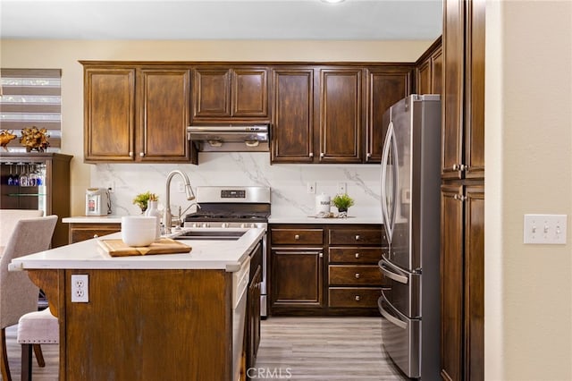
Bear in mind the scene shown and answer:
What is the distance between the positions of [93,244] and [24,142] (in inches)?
109

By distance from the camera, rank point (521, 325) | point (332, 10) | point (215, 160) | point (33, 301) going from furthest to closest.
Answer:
point (215, 160) > point (332, 10) > point (33, 301) > point (521, 325)

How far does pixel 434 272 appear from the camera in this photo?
8.30ft

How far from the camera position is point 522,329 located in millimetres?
1563

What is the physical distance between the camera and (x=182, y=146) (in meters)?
4.10

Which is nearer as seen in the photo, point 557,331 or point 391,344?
point 557,331

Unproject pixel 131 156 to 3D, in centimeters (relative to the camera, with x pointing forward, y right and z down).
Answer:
(410, -158, -34)

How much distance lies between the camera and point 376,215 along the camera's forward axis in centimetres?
442

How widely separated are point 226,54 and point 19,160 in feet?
7.72

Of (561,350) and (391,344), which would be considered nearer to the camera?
(561,350)

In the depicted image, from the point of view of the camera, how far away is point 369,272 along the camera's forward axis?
3848 mm

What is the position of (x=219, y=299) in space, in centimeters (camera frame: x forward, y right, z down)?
(157, -26, 43)

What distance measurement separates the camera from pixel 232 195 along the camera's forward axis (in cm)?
436

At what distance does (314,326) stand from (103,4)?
3.51 metres

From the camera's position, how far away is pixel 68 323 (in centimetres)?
158

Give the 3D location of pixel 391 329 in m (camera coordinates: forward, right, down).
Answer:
(2.80, 0.74, 0.97)

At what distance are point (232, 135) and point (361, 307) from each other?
210 cm

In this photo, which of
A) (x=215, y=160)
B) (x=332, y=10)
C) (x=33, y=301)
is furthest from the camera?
(x=215, y=160)

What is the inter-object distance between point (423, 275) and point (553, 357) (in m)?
0.98

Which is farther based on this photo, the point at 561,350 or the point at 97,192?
the point at 97,192

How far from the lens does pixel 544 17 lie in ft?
5.12

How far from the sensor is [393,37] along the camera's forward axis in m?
4.30

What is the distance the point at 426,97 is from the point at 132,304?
206 centimetres
